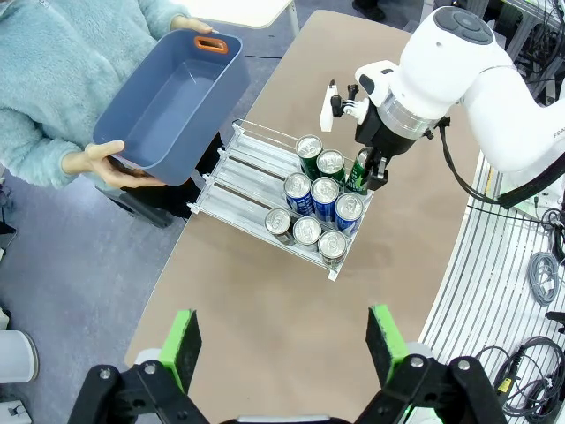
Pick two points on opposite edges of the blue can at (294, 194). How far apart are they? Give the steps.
Actual size ≈ 4.4 cm
Opposite edges: (286, 195), (310, 193)
Size in pixels = √((310 - 286)² + (195 - 193)²) = 24 px
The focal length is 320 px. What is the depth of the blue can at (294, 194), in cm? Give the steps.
Distance = focal length · actual size / size in pixels = 320 · 4.4 / 24 = 58.7 cm
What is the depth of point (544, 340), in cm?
63.2
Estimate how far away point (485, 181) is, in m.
0.797
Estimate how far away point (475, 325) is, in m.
0.701
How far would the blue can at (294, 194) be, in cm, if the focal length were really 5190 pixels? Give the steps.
Distance = focal length · actual size / size in pixels = 5190 · 4.4 / 24 = 951.5 cm
